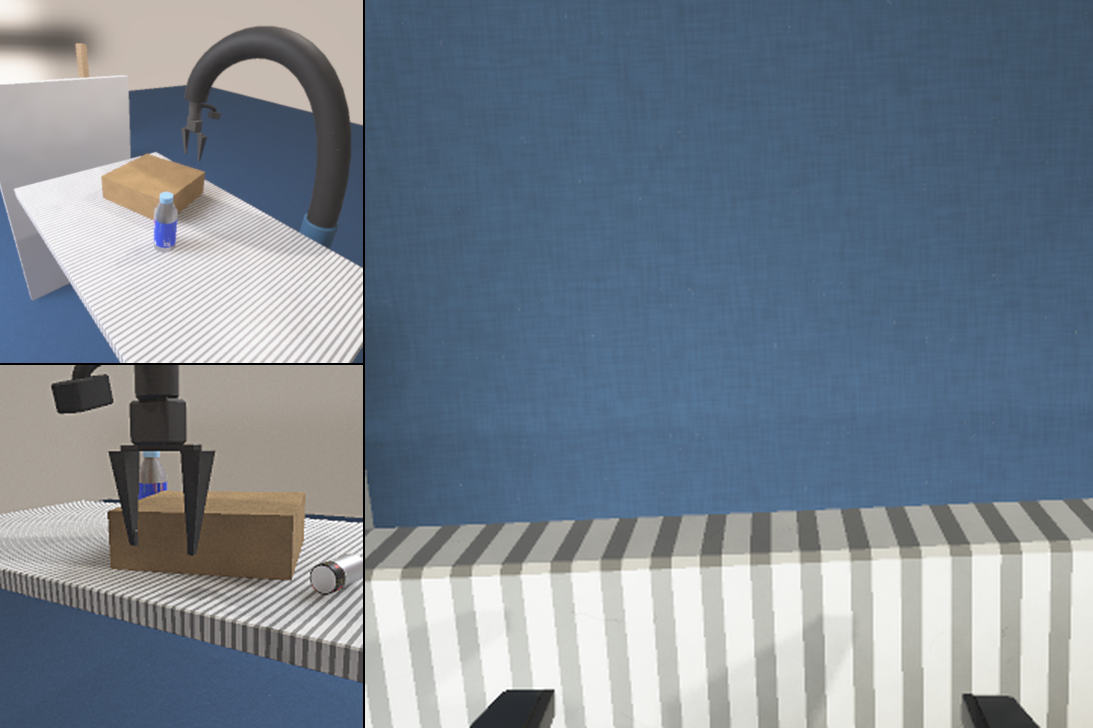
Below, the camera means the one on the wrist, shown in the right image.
1. camera to point (992, 457) distance pls
93.8 cm
2. Estimate the distance from the camera to point (789, 332).
92.1 cm
3. How far would I have to move to get from point (712, 287) to point (992, 457) in a straight line?
35.5 cm
4. Point (719, 79) is how far from the camera?
87.3 cm
